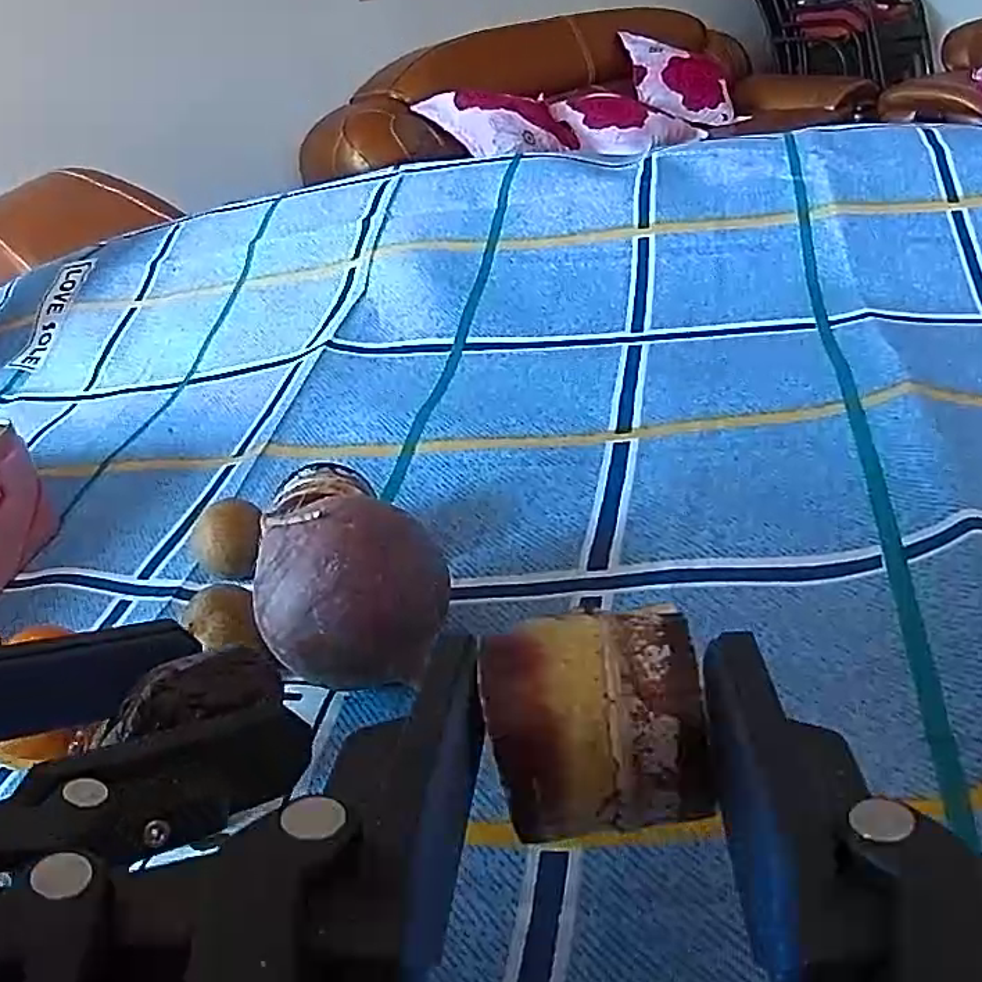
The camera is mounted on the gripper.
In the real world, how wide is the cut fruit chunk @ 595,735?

That'd be about 2.7 centimetres.

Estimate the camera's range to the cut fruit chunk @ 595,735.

Approximately 10.2 centimetres.

